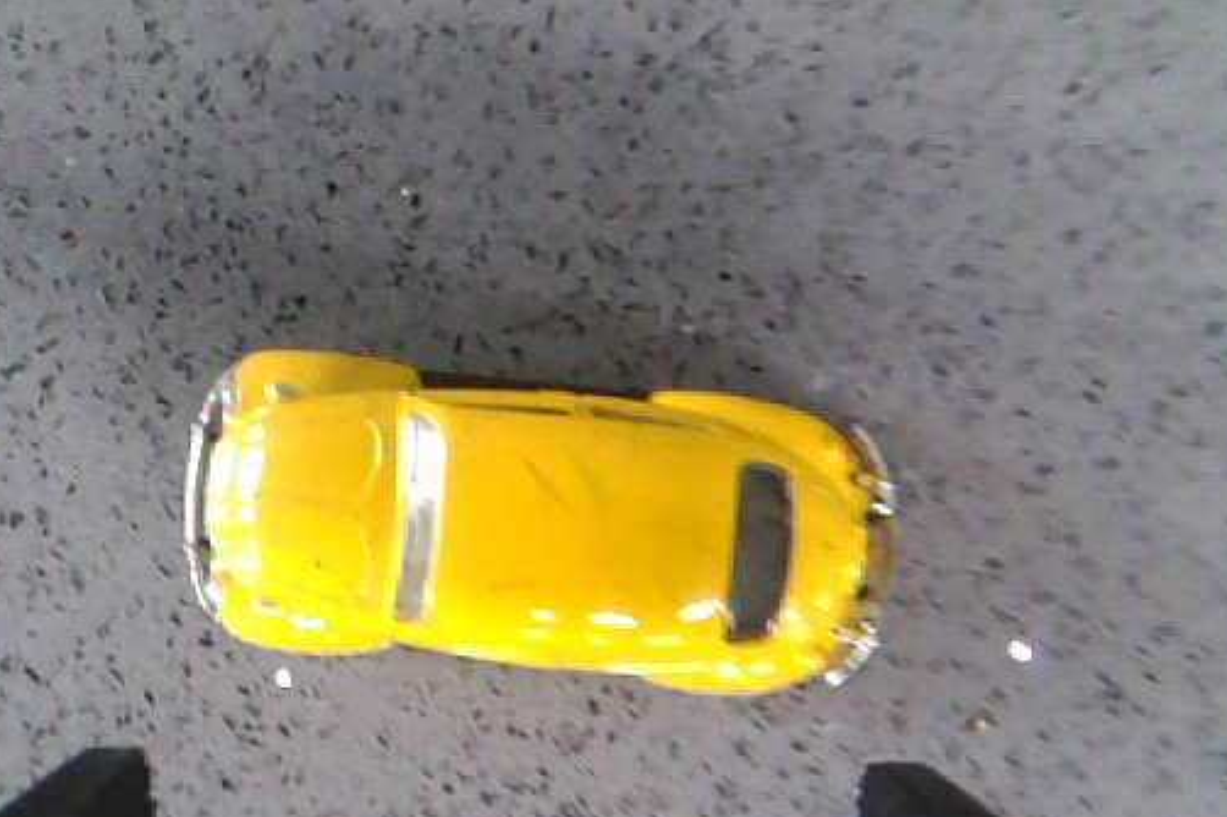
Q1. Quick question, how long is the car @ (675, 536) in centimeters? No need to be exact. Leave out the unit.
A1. 11

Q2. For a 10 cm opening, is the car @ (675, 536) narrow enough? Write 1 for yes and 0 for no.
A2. 1

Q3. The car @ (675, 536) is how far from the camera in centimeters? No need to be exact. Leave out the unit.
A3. 17

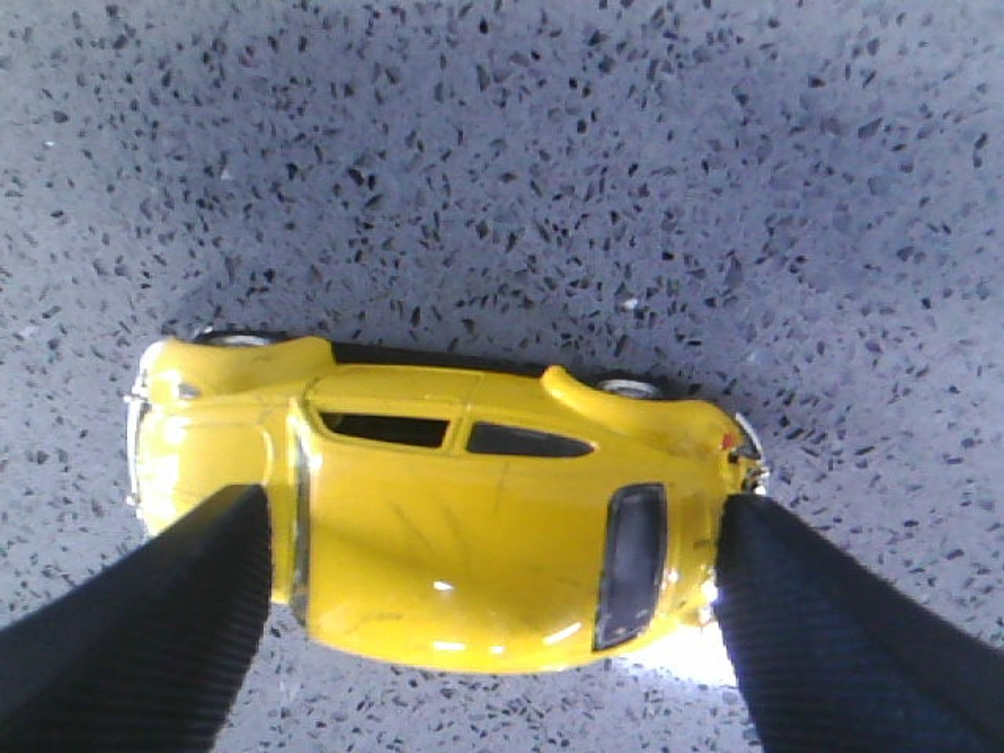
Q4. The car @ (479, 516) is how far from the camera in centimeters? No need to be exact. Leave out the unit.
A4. 11

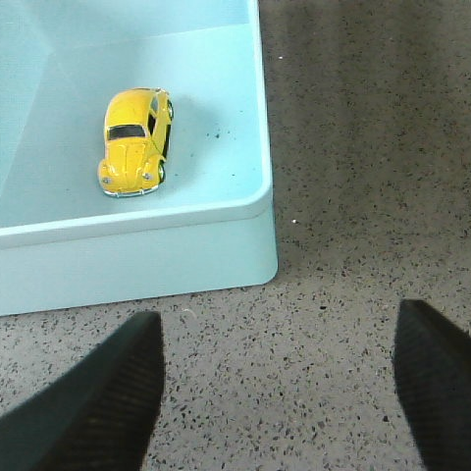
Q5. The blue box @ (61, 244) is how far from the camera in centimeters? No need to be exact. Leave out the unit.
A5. 25

